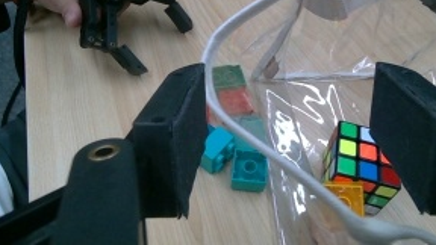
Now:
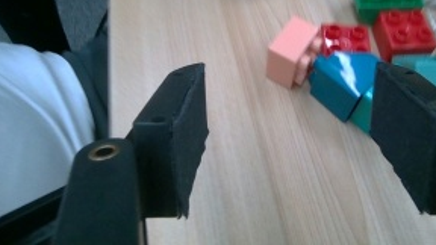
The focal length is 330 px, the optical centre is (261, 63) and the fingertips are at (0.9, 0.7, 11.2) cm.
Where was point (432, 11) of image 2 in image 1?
[252, 86]
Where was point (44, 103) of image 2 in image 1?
out of view
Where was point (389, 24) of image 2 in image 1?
[223, 99]
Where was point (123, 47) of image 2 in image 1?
[37, 131]
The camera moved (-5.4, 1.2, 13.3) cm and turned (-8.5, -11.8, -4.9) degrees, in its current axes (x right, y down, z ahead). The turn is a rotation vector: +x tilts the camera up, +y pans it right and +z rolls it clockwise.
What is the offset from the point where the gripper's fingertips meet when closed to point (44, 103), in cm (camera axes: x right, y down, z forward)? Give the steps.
In image 1: out of view, so can't triangulate
Depth by eye ≈ 23.7 cm
Right of the camera = (x − centre x) × depth / focal length = (44 − 261) × 23.7 / 330 = -15.6 cm
Down from the camera = (y − centre y) × depth / focal length = (103 − 63) × 23.7 / 330 = 2.9 cm
Offset = (right, down, depth) − fingertips = (-15.6, 2.9, 23.7) − (0.9, 0.7, 11.2) = (-16.5, 2.2, 12.5) cm
Between the fingers? no
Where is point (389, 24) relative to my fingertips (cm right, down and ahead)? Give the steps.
In image 1: (223, 99)
Lens distortion: small
Without the rotation = (223, 99) rotated by (8.5, 11.8, 4.9) degrees = (290, 49)
Parallax in x = 290 − 389 = -99 px
Pixels from centre = 290 − 261 = 29 px
Depth = (focal length × move right − pixels from centre × move ahead) / parallax = (330 × (-5.4) − 29 × 13.3) / (-99) = (-1782 − 385.7) / (-99) = -2167.7 / (-99) = 21.9 cm
Right of the camera = (x − centre x) × depth / focal length = (389 − 261) × 21.9 / 330 = 8.5 cm
Down from the camera = (y − centre y) × depth / focal length = (24 − 63) × 21.9 / 330 = -2.6 cm
Offset = (right, down, depth) − fingertips = (8.5, -2.6, 21.9) − (0.9, 0.7, 11.2) = (7.6, -3.3, 10.7) cm
Between the fingers? no
